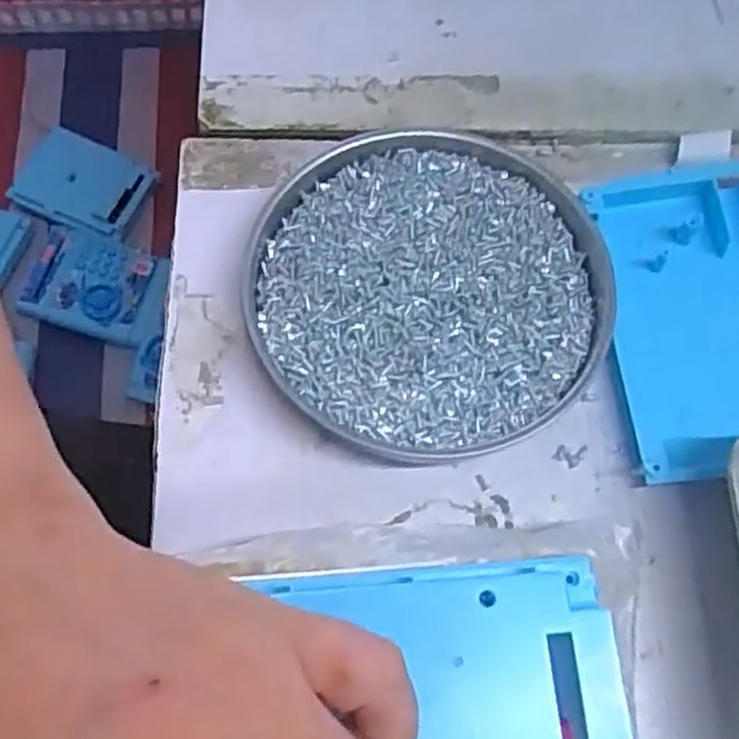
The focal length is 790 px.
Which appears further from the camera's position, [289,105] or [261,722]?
[289,105]

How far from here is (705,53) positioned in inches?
14.26

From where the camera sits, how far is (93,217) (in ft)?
3.445

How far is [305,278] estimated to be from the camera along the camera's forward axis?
0.307 metres

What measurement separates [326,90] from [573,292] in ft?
0.464

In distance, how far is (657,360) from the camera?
0.315m

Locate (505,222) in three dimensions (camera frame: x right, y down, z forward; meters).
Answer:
(0.055, -0.060, 0.321)

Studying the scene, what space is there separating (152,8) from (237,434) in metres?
1.054

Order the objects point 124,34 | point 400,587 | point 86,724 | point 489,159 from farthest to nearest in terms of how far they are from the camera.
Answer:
point 124,34
point 489,159
point 400,587
point 86,724

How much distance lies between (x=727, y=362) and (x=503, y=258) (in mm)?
97

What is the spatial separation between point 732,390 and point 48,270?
0.909m

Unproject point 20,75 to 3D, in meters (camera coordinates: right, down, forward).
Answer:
(-0.527, -0.444, 1.196)

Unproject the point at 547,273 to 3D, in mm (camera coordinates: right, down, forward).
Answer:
(71, -38, 315)

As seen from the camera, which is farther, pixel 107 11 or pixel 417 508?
pixel 107 11

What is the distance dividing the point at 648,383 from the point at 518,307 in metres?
0.059

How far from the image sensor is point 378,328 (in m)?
0.306

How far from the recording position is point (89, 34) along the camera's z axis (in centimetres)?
117.6

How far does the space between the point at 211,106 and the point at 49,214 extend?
79.7 centimetres

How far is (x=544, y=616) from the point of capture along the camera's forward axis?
0.724 feet

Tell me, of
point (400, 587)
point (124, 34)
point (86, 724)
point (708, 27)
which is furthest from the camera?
point (124, 34)

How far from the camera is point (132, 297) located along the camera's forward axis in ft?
3.321

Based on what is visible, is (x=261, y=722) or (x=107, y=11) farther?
(x=107, y=11)

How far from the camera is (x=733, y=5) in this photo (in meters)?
0.375
